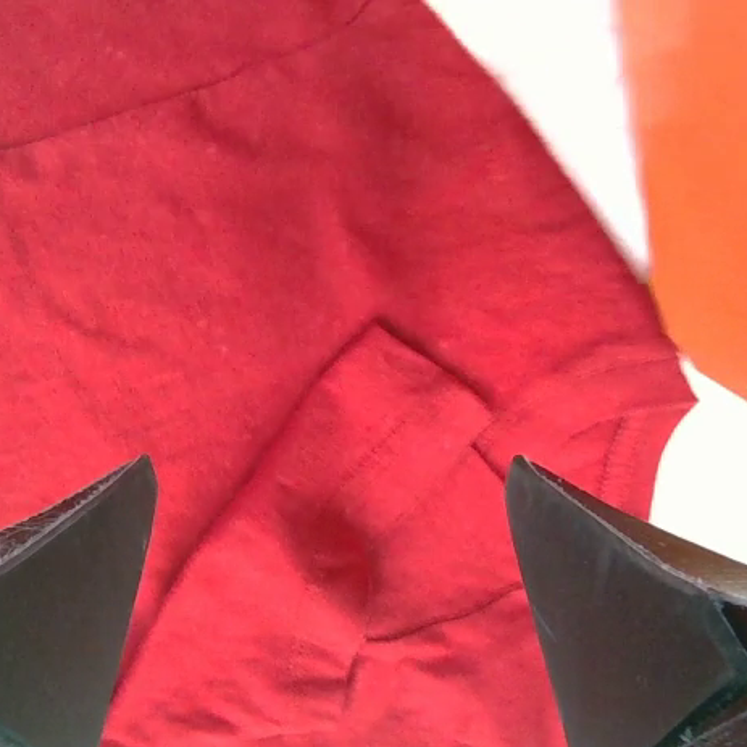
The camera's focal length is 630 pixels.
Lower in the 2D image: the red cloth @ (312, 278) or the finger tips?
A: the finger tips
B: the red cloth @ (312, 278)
A

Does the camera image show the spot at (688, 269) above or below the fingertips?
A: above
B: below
A

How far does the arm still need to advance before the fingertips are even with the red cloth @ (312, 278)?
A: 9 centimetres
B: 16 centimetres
A

